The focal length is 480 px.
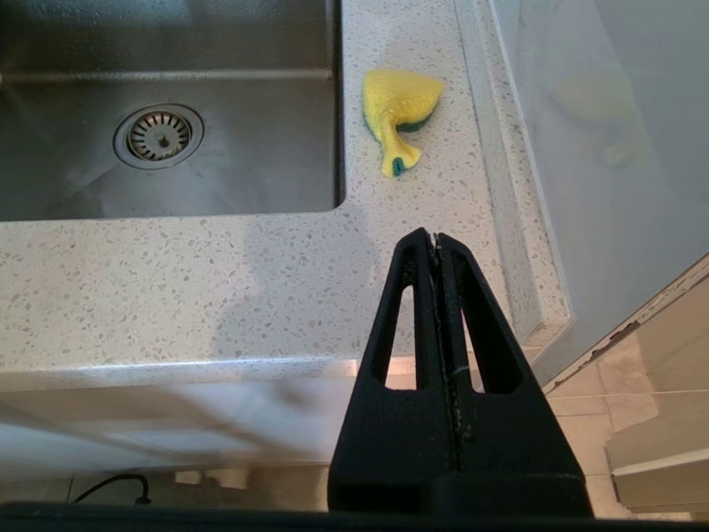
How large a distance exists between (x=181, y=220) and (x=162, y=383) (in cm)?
10.5

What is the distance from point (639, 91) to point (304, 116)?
53.3cm

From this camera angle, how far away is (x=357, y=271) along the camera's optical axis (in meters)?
0.306

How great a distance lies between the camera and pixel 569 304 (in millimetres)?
255

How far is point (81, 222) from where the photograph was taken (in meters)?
0.325

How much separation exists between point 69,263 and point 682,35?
1.118ft

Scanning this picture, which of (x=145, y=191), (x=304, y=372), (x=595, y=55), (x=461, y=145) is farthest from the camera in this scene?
(x=145, y=191)

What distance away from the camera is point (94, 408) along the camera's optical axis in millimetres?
370

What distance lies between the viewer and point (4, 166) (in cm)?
63.2

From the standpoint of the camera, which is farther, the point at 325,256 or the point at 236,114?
the point at 236,114

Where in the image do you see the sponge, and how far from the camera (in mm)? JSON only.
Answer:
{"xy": [401, 111], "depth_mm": 344}

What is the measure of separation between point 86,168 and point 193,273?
0.421 metres

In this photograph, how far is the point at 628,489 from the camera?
3.297 feet

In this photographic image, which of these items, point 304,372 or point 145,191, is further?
point 145,191

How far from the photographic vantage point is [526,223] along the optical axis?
28.0 cm

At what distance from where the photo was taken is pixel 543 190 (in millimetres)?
284

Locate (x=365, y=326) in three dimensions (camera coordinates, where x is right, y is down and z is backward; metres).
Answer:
(0.007, 0.037, -0.289)

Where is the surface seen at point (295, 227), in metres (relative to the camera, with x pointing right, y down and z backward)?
(-0.039, -0.026, -0.322)
